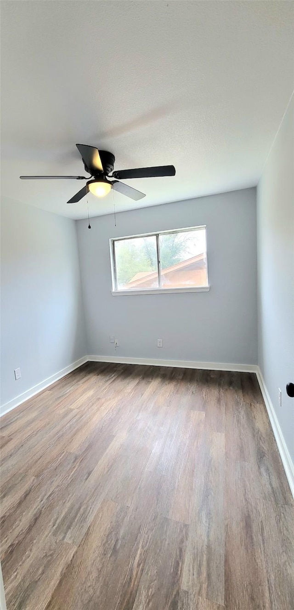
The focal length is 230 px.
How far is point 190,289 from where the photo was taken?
318 cm

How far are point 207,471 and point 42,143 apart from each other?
2606mm

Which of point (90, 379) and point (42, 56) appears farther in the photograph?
point (90, 379)

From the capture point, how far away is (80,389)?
2.93 m

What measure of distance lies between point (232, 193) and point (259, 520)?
313 cm

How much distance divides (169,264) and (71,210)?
62.0 inches

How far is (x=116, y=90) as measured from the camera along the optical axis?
1.23 metres

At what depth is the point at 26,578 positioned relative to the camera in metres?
1.06

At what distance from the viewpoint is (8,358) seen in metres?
2.57

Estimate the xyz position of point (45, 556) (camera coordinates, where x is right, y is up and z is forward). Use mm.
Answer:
(-513, -1275, 1146)

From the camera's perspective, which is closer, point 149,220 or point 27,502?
point 27,502

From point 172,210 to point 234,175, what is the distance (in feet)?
3.19

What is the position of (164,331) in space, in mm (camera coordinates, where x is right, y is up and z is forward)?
(267, -395, 3412)

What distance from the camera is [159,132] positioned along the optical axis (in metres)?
1.61

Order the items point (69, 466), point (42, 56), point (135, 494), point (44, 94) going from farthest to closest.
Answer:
point (69, 466) > point (135, 494) > point (44, 94) > point (42, 56)

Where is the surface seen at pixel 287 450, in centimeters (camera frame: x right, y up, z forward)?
(95, -98, 152)

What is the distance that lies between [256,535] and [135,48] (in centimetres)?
242

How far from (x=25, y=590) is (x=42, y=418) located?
1.46 m

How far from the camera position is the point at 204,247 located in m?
3.14

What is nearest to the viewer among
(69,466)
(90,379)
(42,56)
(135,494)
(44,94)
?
(42,56)

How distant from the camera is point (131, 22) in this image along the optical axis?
0.90 m

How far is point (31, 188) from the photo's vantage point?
2352mm

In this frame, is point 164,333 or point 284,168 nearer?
point 284,168
